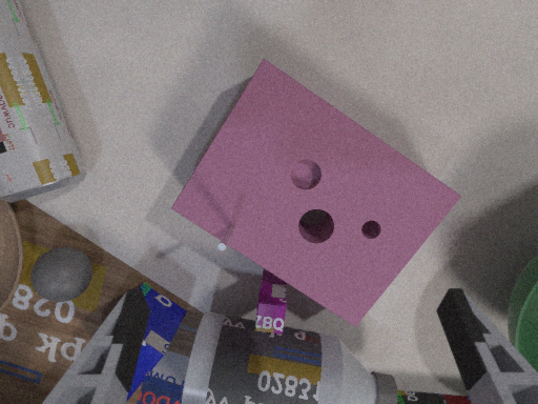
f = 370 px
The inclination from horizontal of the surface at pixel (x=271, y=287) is 90°.
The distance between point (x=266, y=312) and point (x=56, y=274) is 14.8 cm.
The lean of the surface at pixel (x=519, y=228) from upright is 90°.
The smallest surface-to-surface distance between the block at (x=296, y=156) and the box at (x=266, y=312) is 0.7 cm.
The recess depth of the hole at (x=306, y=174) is 0.6 cm.
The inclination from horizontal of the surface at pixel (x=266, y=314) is 0°.
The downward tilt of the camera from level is 77°.
